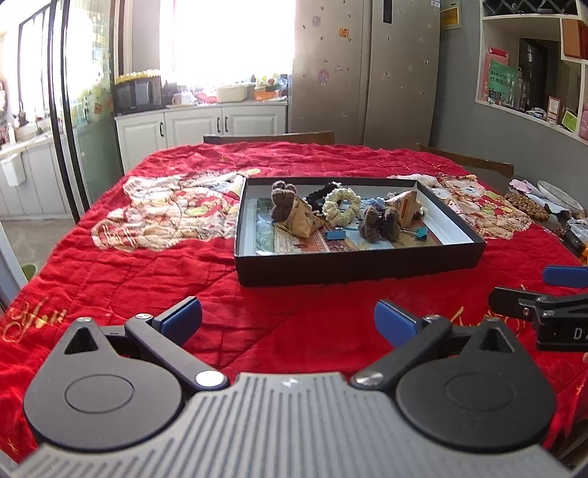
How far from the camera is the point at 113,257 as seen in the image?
31.0cm

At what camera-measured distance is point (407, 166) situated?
2.190 feet

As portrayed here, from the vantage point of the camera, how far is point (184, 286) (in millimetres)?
279

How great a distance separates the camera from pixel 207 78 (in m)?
1.968

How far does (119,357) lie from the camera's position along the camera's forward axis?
0.062 m

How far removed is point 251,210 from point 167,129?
177.0cm

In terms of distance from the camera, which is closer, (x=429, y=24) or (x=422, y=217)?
(x=422, y=217)

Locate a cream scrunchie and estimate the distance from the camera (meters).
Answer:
(340, 201), 0.407 meters

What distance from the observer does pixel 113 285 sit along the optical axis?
0.887 feet

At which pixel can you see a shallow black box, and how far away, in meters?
[352,265], 0.282 meters

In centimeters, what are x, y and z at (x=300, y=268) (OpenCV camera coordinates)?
(1.0, 3.6, 27.8)

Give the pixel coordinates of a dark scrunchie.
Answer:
(318,194)

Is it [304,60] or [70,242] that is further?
[304,60]

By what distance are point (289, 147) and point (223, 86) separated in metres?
1.410

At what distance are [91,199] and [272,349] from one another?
2184 millimetres

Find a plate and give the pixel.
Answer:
(558, 196)

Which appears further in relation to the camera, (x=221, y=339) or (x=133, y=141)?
(x=133, y=141)

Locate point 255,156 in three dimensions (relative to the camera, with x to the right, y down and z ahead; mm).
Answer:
(-88, -192, 658)

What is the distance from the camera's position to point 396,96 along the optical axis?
4.608 feet

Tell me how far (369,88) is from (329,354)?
1.559 metres

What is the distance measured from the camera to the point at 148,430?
3.9 cm
